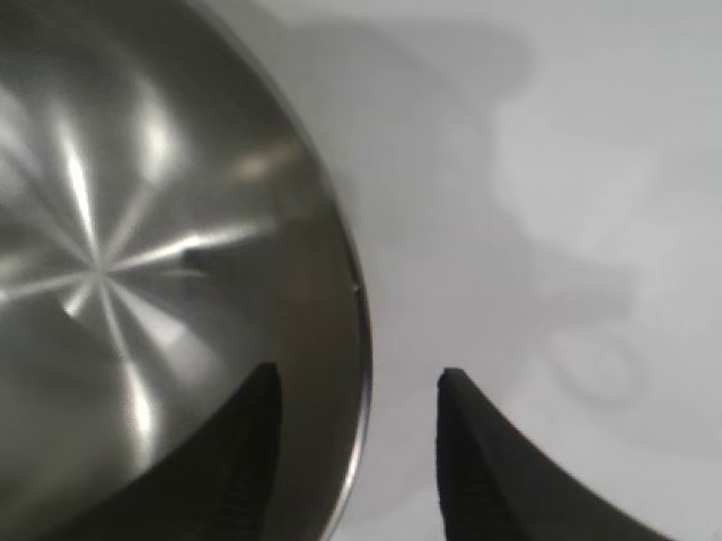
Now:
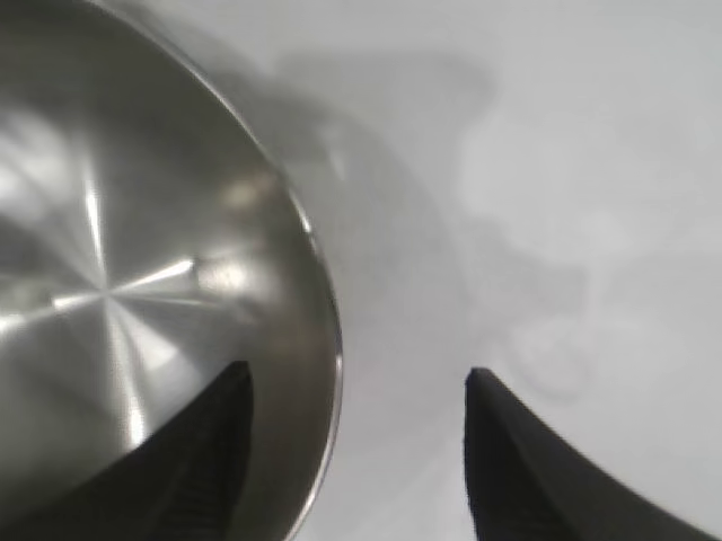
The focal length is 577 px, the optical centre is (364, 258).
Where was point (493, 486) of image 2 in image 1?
on the gripper
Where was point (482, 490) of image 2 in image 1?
on the gripper
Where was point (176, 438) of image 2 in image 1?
on the gripper
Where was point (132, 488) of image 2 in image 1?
on the gripper
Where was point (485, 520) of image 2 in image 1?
on the gripper
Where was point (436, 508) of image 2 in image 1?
out of view
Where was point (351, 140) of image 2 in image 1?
out of view
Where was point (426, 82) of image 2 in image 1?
out of view
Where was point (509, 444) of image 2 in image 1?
on the gripper
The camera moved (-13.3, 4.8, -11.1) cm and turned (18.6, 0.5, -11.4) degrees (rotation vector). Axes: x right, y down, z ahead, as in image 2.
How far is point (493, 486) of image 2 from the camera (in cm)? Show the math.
In image 1: it moves with the camera, so can't triangulate
Estimated depth ≈ 10.2 cm
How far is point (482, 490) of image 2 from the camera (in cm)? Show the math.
In image 1: it moves with the camera, so can't triangulate
Estimated depth ≈ 10.8 cm
